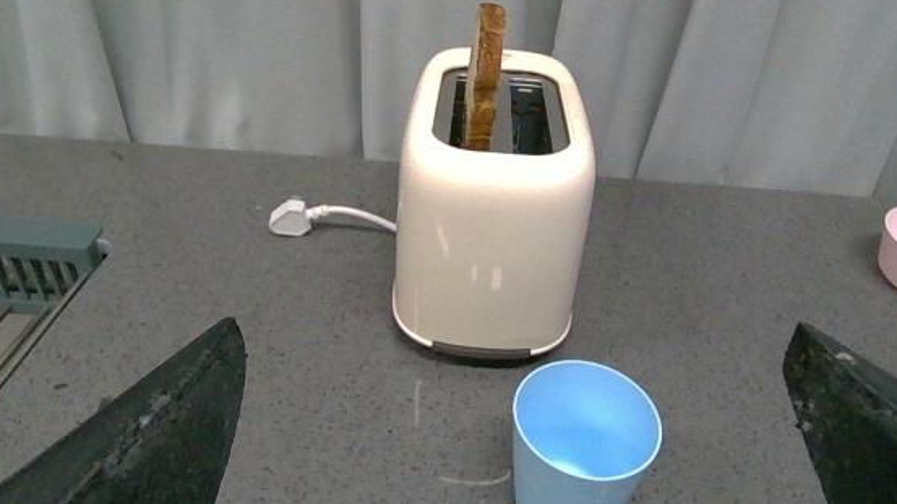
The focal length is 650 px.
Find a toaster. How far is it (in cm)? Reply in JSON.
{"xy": [492, 222], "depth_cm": 40.9}
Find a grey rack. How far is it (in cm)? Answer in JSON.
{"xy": [5, 273], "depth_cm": 59.1}
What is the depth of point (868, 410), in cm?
8.1
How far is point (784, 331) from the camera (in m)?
0.530
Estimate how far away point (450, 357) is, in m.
0.483
